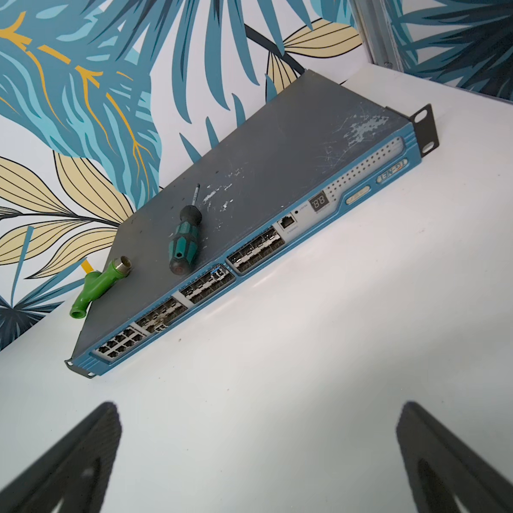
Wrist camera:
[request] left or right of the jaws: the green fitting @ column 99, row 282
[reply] Left, no doubt.
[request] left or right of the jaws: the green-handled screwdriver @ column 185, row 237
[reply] Left, no doubt.
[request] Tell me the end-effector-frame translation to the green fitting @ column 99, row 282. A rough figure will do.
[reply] It's 9 inches to the left, 5 inches down and 11 inches forward.
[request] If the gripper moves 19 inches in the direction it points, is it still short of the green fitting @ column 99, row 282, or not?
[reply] no
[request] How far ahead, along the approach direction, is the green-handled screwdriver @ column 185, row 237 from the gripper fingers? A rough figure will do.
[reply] 9 inches from the fingertips.
